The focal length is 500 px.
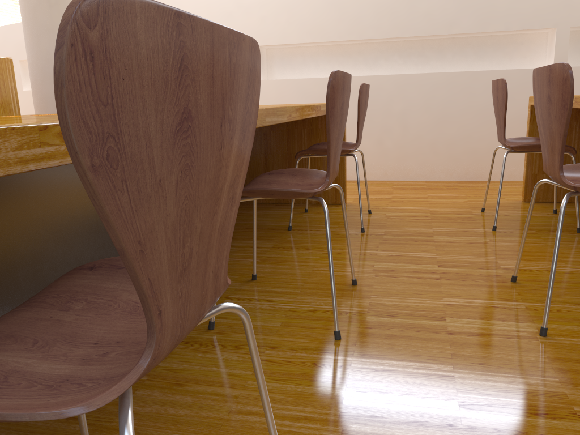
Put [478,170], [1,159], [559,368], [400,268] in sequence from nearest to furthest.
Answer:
1. [1,159]
2. [559,368]
3. [400,268]
4. [478,170]

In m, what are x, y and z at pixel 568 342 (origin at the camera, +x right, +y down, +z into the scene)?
(0.71, 0.32, 1.28)

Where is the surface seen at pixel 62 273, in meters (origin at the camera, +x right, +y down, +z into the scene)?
(-0.75, 0.19, 1.65)

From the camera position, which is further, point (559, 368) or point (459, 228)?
point (459, 228)

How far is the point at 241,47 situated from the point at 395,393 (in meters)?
0.84

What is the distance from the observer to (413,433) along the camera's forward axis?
95 cm

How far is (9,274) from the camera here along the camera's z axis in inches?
56.4

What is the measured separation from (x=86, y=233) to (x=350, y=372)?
1.09 m

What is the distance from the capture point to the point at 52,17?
220 cm

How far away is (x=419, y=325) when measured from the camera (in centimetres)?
140

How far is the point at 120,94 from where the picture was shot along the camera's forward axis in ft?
1.09

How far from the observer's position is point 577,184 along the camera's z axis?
1.27 m

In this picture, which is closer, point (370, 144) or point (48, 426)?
point (48, 426)

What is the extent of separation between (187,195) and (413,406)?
80cm

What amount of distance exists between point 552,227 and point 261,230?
54.7 inches

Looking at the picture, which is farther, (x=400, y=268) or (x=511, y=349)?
(x=400, y=268)

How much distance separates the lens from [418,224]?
252cm

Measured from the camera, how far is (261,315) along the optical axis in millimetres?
1503

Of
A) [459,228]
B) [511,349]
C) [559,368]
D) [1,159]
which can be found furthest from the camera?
[459,228]

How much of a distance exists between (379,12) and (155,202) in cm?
365

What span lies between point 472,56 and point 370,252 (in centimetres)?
240

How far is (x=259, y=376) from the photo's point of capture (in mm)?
716

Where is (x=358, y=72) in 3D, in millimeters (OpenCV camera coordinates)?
(546, -1147, 3982)
